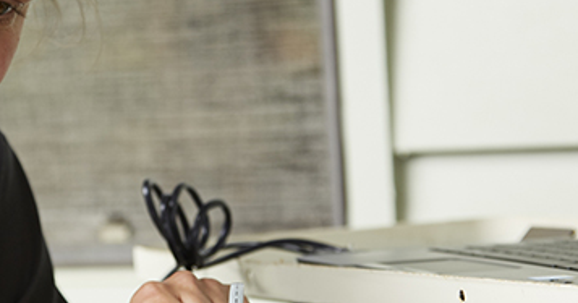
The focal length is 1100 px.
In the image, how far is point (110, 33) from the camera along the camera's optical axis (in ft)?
5.09

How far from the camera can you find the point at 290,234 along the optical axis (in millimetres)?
1088

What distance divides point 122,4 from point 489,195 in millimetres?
565

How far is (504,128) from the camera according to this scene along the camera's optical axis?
4.69 feet

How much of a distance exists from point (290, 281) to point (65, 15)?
85 cm

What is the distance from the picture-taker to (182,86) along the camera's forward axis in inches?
60.7

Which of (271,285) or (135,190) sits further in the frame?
(135,190)

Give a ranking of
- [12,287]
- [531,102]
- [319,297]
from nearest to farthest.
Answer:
[319,297]
[12,287]
[531,102]

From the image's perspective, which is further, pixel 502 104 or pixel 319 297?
pixel 502 104

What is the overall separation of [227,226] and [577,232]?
0.34 metres

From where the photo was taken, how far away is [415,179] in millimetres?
1470

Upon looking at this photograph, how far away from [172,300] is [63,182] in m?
0.87

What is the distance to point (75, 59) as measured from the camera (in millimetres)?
1563

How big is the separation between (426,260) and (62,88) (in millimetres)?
853

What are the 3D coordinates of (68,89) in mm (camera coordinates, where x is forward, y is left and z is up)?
(1564, 317, 88)

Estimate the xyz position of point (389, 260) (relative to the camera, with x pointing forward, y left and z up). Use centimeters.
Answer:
(85, -7, -8)

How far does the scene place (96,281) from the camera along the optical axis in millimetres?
1554

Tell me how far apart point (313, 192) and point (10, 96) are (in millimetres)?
460

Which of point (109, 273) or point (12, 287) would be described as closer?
point (12, 287)

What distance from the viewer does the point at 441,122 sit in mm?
1445

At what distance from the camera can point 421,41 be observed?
4.75 feet

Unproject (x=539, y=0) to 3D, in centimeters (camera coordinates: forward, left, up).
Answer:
(142, -31, 19)

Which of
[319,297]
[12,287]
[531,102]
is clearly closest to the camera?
[319,297]
